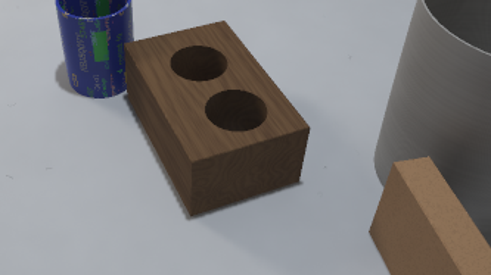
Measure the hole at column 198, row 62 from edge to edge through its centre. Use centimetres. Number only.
3.5
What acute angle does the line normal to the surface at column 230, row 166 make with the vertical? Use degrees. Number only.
90
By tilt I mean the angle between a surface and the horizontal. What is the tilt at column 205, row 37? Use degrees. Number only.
0
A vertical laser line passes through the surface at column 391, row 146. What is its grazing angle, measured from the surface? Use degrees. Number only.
2
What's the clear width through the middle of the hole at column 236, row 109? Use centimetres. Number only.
3.5
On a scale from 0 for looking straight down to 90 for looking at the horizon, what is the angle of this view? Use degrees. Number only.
45
